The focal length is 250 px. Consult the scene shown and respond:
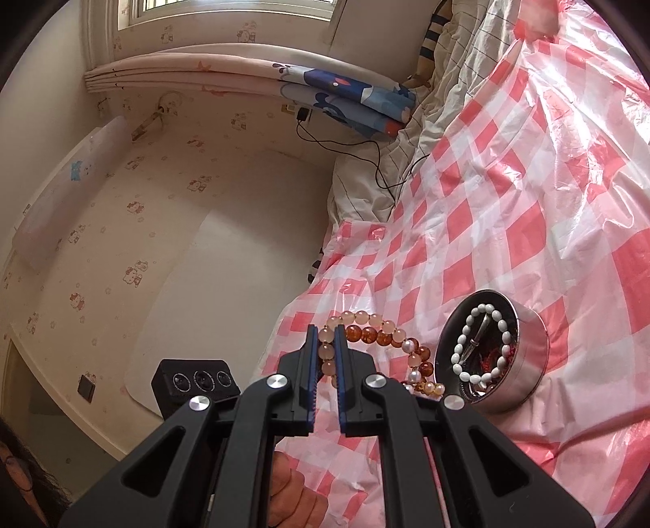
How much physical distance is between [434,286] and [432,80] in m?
0.67

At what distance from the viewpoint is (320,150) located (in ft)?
3.70

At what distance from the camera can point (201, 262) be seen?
88.9cm

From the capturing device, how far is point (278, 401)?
0.07m

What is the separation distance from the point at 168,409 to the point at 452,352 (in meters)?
0.25

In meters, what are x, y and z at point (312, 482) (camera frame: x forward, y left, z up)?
(0.328, 0.025, -0.374)

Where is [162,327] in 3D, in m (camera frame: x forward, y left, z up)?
(0.748, 0.593, -0.199)

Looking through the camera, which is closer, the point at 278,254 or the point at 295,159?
the point at 278,254

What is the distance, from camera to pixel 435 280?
0.33 meters

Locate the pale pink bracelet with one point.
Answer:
(327, 353)

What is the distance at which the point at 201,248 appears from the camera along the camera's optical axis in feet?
2.99

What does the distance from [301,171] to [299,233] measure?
38.8 centimetres

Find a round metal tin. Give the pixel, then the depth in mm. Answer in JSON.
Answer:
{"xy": [531, 345], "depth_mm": 124}

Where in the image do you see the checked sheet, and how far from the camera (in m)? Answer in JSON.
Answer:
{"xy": [528, 203], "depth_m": 0.187}

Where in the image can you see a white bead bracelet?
(494,314)

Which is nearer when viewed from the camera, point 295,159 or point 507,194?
point 507,194

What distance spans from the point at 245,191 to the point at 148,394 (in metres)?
0.95

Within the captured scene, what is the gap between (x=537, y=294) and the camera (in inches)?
6.07

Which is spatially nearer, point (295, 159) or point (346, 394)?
point (346, 394)

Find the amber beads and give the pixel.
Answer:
(374,336)

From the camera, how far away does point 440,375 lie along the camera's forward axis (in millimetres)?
193

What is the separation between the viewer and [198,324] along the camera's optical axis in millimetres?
792
